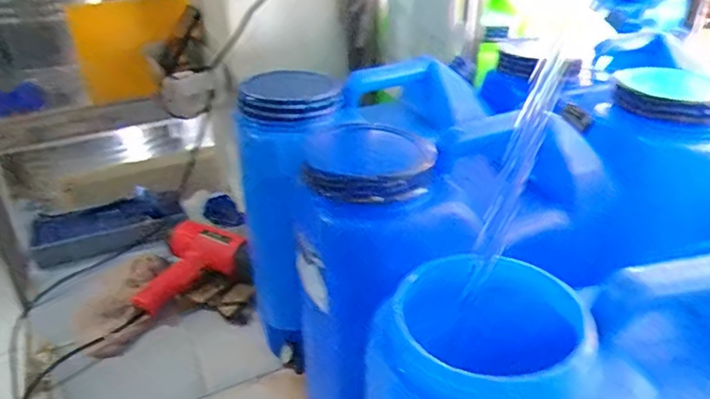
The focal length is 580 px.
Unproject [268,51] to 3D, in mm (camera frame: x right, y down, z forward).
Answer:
(-160, -271, 1062)

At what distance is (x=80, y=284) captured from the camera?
39.95 inches

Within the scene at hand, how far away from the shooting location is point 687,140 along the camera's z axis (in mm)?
571

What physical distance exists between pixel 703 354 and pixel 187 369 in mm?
721

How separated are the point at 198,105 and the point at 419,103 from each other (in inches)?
17.85

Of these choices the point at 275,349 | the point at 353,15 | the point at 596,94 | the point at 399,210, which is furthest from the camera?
the point at 353,15

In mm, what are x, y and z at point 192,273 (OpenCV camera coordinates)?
(-282, 128, 1004)

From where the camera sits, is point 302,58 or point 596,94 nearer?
point 596,94

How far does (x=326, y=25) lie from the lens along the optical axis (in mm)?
1133

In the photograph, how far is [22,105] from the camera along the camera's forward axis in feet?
4.07

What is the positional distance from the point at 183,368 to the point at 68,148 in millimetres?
718

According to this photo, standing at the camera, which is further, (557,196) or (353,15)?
(353,15)

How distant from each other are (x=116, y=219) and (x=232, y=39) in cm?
44.1

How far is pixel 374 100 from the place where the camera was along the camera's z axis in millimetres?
833

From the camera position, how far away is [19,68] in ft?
7.13

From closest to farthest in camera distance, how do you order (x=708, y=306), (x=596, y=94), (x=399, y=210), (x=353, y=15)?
(x=708, y=306), (x=399, y=210), (x=596, y=94), (x=353, y=15)

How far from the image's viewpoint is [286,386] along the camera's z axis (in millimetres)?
810

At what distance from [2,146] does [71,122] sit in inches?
6.08

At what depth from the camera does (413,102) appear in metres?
0.76

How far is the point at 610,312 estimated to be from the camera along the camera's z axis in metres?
0.35

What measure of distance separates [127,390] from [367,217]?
1.821ft

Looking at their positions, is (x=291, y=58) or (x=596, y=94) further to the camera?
(x=291, y=58)

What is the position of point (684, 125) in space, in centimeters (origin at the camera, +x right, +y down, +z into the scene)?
(33.0, -7.4, 57.7)
